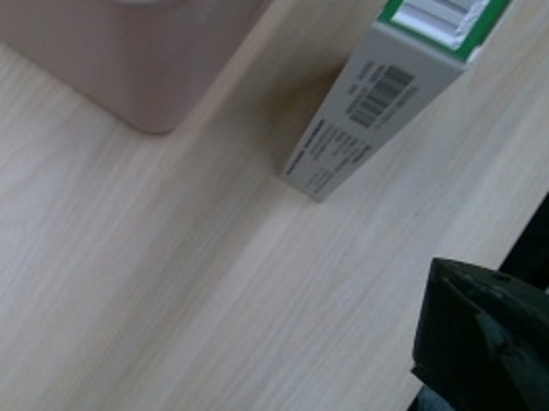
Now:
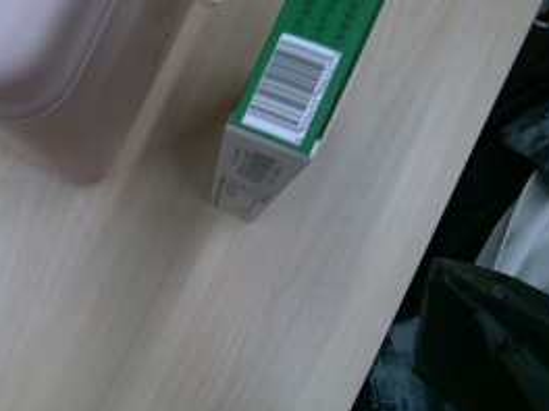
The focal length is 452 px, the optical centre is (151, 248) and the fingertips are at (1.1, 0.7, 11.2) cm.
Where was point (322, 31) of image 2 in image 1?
out of view
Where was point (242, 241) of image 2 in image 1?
[306, 221]
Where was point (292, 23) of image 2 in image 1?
out of view
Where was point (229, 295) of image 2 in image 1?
[285, 276]
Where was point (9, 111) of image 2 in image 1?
out of view
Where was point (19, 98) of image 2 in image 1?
out of view
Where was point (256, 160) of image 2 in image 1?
[384, 83]
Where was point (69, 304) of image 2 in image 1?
[112, 258]
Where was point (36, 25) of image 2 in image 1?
out of view
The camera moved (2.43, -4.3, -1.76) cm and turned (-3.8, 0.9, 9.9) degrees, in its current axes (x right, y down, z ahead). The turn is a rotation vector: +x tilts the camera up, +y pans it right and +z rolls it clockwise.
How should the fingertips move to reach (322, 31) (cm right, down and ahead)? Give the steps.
Same point in image 1: out of view, so can't triangulate
Depth by eye: about 13.5 cm
Right of the camera: about 5.2 cm
Down from the camera: about -6.6 cm
From the fingertips = (right, down, depth) - fingertips = (5.2, -6.6, 13.5) - (1.1, 0.7, 11.2) = (4.1, -7.3, 2.3) cm
If I closed now, would that point be between the fingertips? no
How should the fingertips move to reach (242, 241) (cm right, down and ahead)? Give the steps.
Same point in image 1: (306, 221)
Lens distortion: small
With the camera's turn undone = (306, 221) rotated by (3.8, -0.9, -9.9) degrees = (290, 165)
Shift in y = 165 - 241 = -76 px
Pixels from centre = 165 - 248 = -83 px
Depth = (focal length * move down - pixels from centre * move ahead) / shift = (452 * (-4.3) - (-83) * (-1.76)) / (-76) = (-1943.6 - 146.08) / (-76) = -2089.68 / (-76) = 27.5 cm
Right of the camera = (x - centre x) * depth / focal length = (242 - 151) * 27.5 / 452 = 5.5 cm
Down from the camera = (y - centre y) * depth / focal length = (241 - 248) * 27.5 / 452 = -0.4 cm
From the fingertips = (right, down, depth) - fingertips = (5.5, -0.4, 27.5) - (1.1, 0.7, 11.2) = (4.4, -1.1, 16.3) cm
If I closed now, would that point be between the fingertips? no
